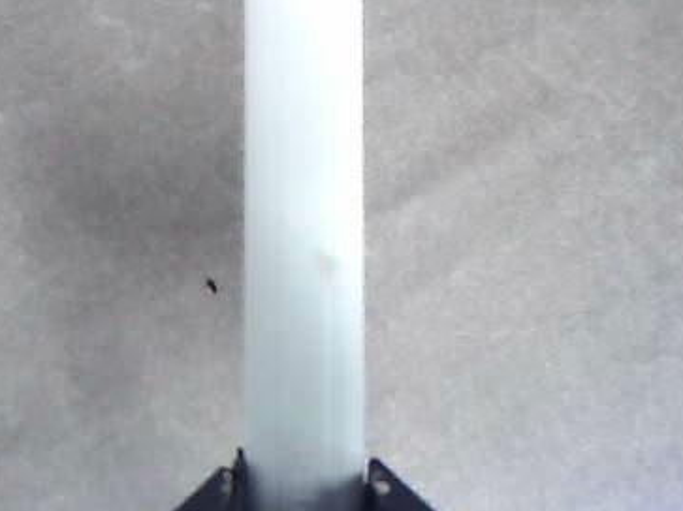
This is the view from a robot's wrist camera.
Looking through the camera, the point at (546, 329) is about 29 cm away.
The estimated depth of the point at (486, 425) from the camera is 28 cm.
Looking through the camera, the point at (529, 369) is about 29 cm away.
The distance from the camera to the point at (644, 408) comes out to 29 cm.
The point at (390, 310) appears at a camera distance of 29 cm.
